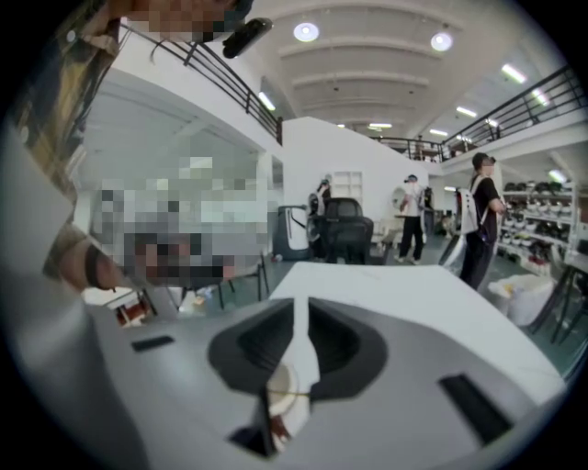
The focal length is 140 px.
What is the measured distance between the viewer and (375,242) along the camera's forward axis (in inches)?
131.67

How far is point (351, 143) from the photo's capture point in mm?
2988

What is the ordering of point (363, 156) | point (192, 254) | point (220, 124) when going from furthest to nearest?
point (363, 156), point (220, 124), point (192, 254)

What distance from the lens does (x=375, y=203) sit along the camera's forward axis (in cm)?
306.8

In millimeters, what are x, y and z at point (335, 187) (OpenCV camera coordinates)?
(920, -1064, 3217)

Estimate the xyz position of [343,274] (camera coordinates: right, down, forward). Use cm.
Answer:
(18.1, 17.6, 52.5)

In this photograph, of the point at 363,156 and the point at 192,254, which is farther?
the point at 363,156

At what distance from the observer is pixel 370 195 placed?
10.047 ft

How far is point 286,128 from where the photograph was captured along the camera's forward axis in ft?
10.96

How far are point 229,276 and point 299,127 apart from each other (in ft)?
13.83

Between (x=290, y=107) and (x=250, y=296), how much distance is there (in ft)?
18.94

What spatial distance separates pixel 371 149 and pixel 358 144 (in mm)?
342

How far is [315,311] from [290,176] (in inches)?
146.89

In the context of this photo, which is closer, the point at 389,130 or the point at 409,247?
the point at 409,247

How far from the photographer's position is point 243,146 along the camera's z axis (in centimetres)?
291.1

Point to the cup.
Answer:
(281, 392)

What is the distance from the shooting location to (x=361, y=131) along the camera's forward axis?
17.590 ft

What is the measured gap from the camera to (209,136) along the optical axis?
2225 mm
